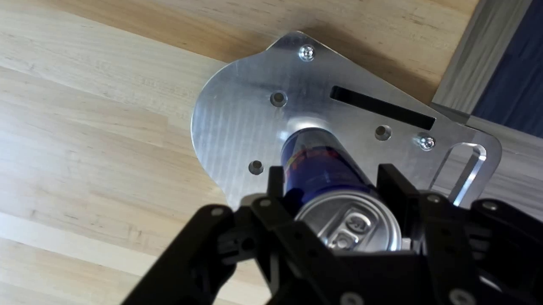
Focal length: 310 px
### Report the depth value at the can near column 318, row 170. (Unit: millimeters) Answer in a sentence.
The can near column 318, row 170 has a depth from the camera of 154 millimeters.

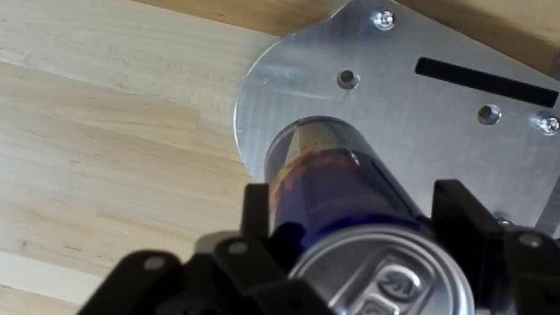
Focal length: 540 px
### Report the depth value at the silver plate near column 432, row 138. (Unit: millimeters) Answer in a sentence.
The silver plate near column 432, row 138 has a depth from the camera of 396 millimeters.

